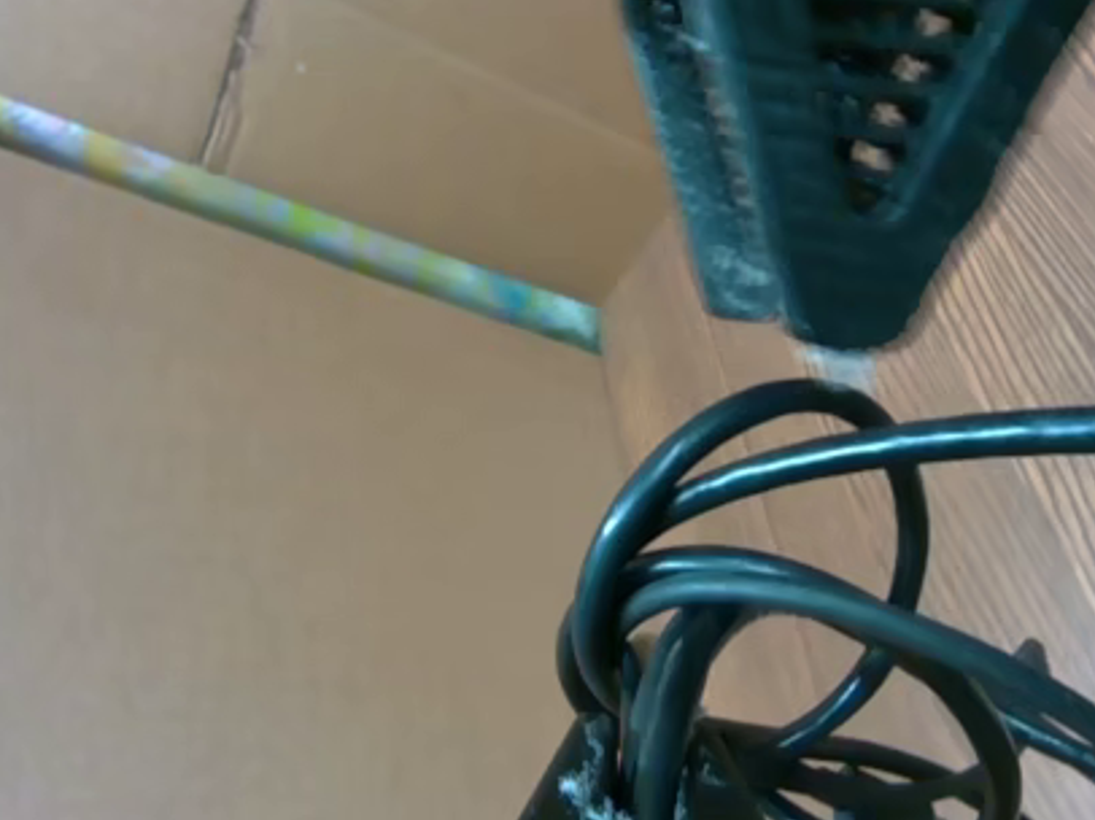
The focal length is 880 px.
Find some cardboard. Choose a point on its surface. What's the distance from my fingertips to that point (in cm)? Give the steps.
Where the fingertips would meet: pixel (654, 759), depth ≈ 9.5 cm
Cardboard: pixel (387, 133), depth ≈ 83.6 cm
Forward = object depth − fingertip depth = 83.6 − 9.5 = 74.1 cm
Right of the fingertips ≈ -26.3 cm
Down from the fingertips ≈ -33.6 cm
Total distance = √(forward² + right² + down²) = √(74.1² + (-26.3)² + (-33.6)²) = 85.5 cm
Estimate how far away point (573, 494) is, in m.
0.859
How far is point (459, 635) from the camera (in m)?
0.689
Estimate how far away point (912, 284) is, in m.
0.103
